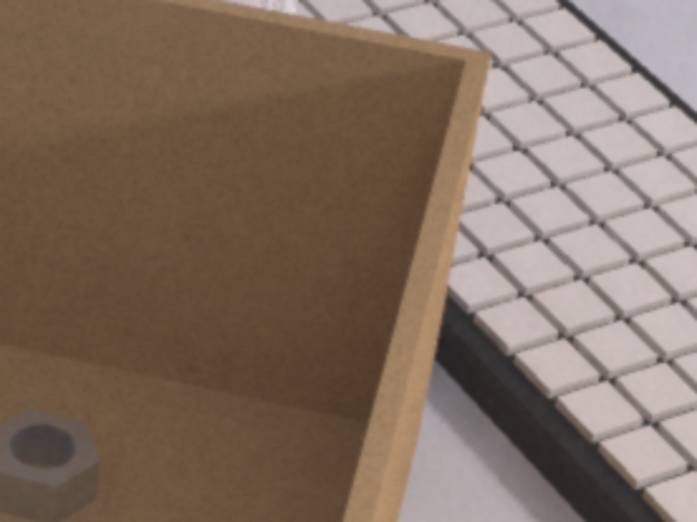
The estimated depth of the spot at (236, 445) from the camera is 73 cm.
Comparing the spot at (172, 437) and the spot at (625, 36), the more distant object is the spot at (625, 36).
The camera is separated from the nut located at (41, 485) by 69 cm.
From the viewpoint of this photo, the spot at (220, 424) is 74 cm away.
The vector from the nut located at (41, 485) to the spot at (556, 16) has a length of 27 cm.
